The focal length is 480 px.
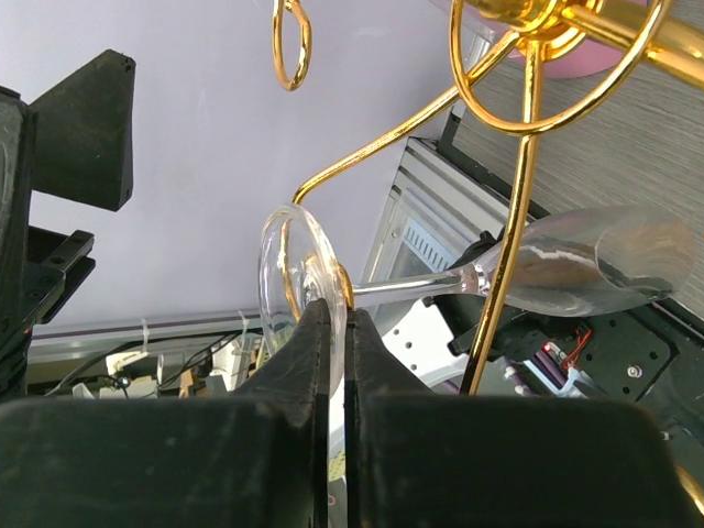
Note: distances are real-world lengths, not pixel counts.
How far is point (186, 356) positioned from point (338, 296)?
1.954 feet

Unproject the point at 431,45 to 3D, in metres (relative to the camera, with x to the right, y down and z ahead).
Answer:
(0.099, -0.272, 0.592)

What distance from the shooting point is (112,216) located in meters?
0.530

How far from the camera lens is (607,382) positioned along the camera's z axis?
41.0 centimetres

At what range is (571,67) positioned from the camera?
42.2 centimetres

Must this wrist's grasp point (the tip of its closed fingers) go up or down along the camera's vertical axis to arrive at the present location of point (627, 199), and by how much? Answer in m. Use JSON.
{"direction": "up", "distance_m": 0.072}

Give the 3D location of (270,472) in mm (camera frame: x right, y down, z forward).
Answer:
(-6, 16, 36)

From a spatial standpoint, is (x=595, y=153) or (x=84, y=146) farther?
(x=595, y=153)

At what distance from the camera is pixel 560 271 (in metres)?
0.249

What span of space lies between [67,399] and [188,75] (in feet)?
1.698

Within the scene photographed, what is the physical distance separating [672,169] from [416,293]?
0.729 feet

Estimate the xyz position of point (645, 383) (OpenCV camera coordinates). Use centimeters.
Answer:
(23.8, 9.7, 38.3)

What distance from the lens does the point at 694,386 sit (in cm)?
35.9

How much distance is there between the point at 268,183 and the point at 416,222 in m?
0.203

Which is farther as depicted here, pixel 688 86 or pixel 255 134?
pixel 255 134

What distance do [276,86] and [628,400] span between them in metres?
0.467

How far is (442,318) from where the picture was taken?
375 millimetres

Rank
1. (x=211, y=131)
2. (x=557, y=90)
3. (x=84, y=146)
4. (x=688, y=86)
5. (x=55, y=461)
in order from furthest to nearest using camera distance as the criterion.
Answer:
1. (x=211, y=131)
2. (x=557, y=90)
3. (x=688, y=86)
4. (x=84, y=146)
5. (x=55, y=461)

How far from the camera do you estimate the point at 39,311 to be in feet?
0.595

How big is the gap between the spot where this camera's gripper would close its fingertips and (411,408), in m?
0.116

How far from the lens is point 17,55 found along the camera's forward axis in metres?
0.415

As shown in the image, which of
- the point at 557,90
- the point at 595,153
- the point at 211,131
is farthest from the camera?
the point at 211,131

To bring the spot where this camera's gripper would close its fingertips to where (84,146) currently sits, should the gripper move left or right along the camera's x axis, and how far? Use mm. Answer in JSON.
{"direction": "left", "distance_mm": 124}

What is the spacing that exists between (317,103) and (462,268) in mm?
303

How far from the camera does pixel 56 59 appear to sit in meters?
0.430

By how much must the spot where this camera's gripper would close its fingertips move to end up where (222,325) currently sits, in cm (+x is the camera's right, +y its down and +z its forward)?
(-17.9, 6.9, 52.3)

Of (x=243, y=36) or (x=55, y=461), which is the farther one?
(x=243, y=36)
